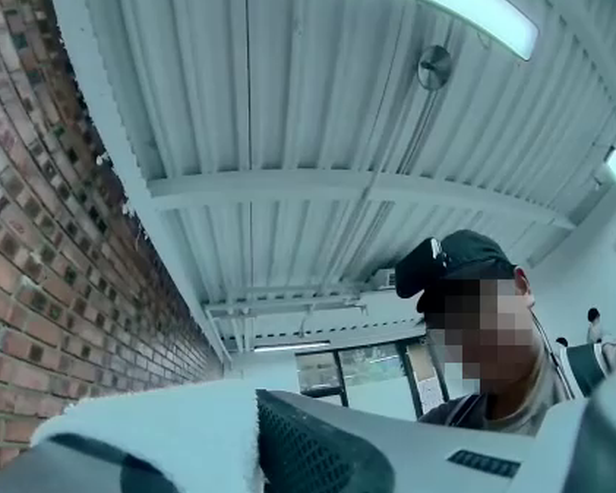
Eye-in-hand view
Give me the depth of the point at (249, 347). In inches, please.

Roughly 133.6 in

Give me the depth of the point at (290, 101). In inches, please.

Roughly 44.3 in

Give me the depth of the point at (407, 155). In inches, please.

Roughly 61.5 in

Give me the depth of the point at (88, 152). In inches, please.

Roughly 19.4 in

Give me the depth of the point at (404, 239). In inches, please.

Roughly 92.8 in

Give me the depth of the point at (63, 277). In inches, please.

Roughly 13.9 in

